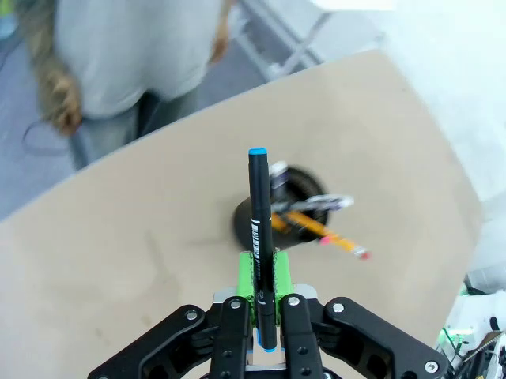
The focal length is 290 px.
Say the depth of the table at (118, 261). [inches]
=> Roughly 11.6 inches.
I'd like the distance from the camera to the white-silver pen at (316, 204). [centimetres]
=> Its depth is about 28.6 centimetres.
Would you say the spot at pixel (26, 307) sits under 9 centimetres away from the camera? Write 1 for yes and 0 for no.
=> 0
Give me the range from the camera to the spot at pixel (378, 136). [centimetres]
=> Looks like 53.4 centimetres.
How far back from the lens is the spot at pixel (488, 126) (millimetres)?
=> Around 1217 millimetres.
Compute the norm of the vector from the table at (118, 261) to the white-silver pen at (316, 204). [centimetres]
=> About 22.7 centimetres apart.
